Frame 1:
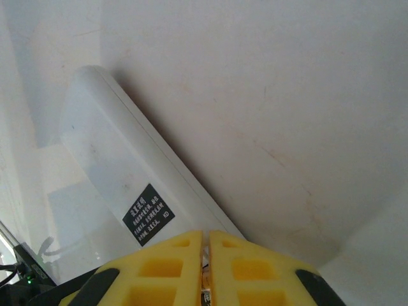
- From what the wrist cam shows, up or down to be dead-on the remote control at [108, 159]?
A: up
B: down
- A: up
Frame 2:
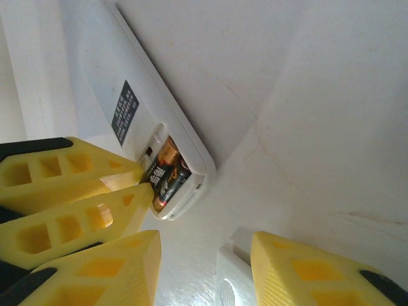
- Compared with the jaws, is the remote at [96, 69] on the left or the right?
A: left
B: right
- A: left
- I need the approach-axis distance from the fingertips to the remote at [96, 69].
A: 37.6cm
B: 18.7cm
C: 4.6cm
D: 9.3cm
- D: 9.3cm
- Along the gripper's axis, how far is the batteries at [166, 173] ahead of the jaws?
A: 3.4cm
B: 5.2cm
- A: 3.4cm
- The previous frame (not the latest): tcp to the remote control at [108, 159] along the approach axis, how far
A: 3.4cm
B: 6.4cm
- A: 3.4cm
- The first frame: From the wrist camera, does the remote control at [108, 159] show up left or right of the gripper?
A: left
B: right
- A: left
